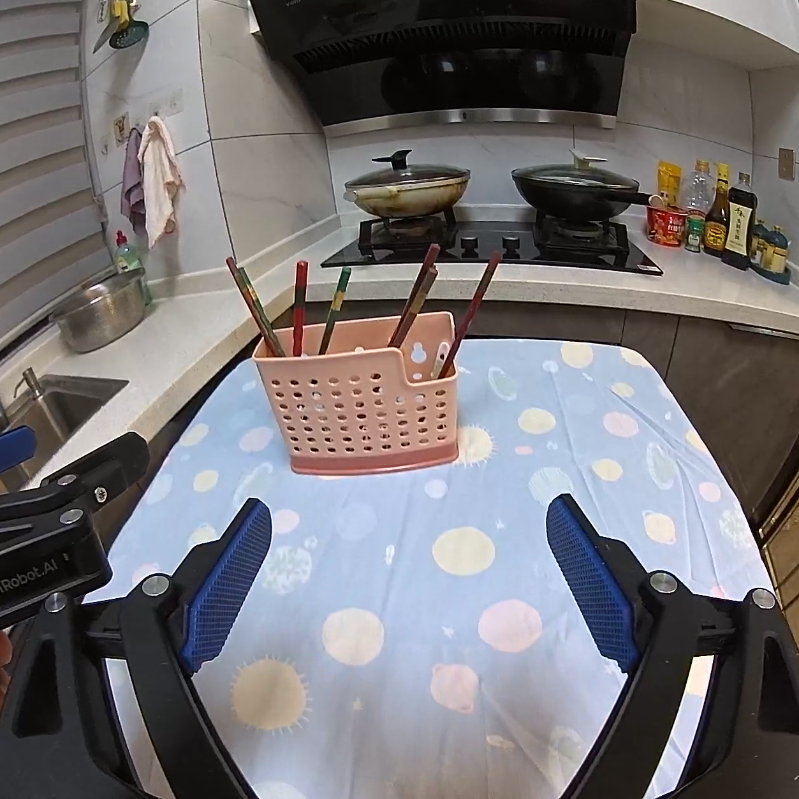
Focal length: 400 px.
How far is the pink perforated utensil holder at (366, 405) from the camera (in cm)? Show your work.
True span ~ 17.8 cm
Opposite edges: (271, 405), (456, 388)
Span in the image = sqrt((456 - 271)**2 + (405 - 388)**2) = 186 px
Distance = focal length * true span / span in the image = 400 * 17.8 / 186 = 38.3 cm
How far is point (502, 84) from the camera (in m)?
0.794
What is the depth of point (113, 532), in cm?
38.7
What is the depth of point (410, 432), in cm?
38.8
